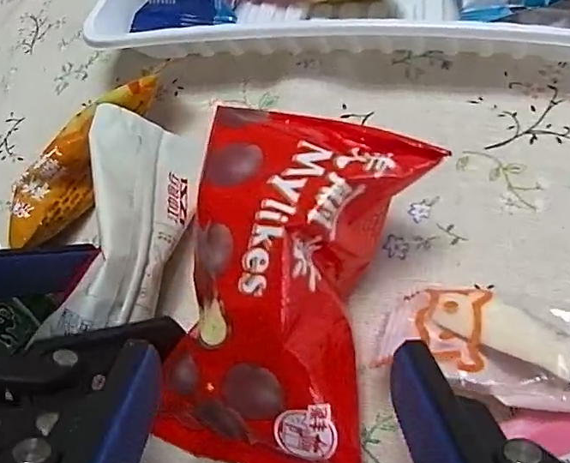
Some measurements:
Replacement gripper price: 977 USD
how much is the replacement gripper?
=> The replacement gripper costs 977 USD.
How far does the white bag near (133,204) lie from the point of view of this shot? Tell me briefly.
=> Looks like 17.2 cm.
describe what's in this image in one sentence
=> A red Mylikes snack packet lies between the gripper's dark jaws, with other wrapped snacks around it and part of a white tray at the top.
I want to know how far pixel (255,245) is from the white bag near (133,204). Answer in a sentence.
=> I'd say 6.0 cm.
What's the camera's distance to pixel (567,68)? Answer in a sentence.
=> I'd estimate 19.7 cm.
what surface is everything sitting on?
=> A pale floral-patterned cloth.
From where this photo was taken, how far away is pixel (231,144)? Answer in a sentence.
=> It's 14.8 cm away.
